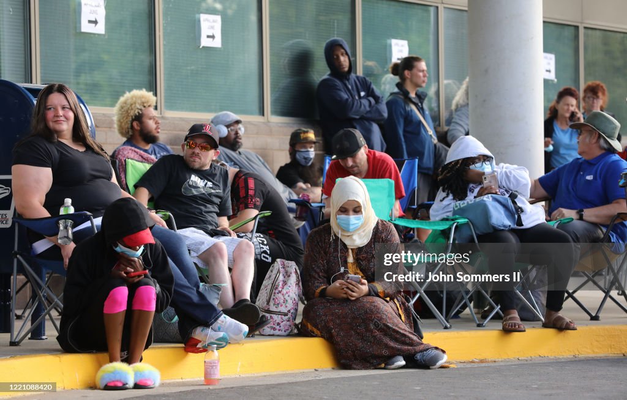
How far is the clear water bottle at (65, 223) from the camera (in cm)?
1099.2
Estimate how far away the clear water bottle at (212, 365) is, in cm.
1032.0
